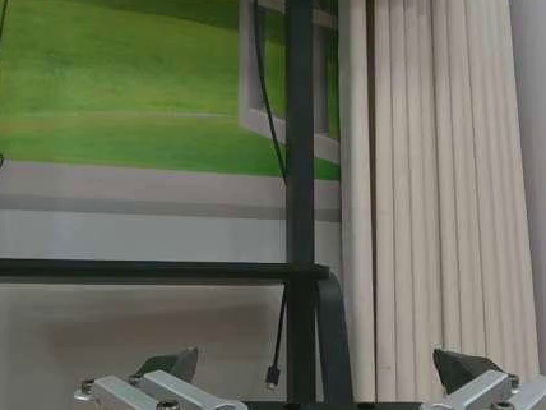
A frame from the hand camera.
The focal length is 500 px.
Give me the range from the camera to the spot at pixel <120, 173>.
Approx. 90.9 cm
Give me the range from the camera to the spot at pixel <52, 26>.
Approx. 92.6 cm
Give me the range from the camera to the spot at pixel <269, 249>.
Approx. 95.3 cm
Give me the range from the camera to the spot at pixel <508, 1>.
Approx. 106.4 cm
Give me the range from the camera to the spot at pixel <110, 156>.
Approx. 91.0 cm
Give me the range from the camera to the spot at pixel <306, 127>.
Approx. 89.2 cm
